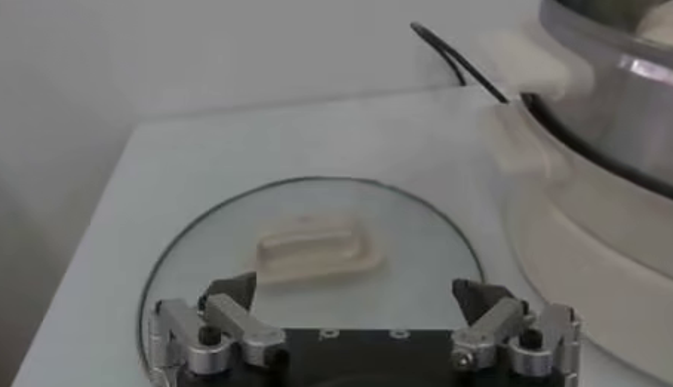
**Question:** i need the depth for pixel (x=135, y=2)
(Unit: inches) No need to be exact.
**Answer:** Seen from the camera, pixel (x=135, y=2) lies at a depth of 21 in.

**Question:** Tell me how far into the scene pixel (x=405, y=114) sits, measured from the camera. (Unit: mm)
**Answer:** In camera coordinates, pixel (x=405, y=114) has a depth of 598 mm.

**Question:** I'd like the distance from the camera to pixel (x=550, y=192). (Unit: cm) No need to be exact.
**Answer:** Seen from the camera, pixel (x=550, y=192) lies at a depth of 33 cm.

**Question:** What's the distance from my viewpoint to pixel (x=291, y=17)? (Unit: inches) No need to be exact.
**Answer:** From the lens, pixel (x=291, y=17) is about 23 in away.

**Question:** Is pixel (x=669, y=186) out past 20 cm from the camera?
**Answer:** yes

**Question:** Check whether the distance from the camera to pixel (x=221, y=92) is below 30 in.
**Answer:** yes

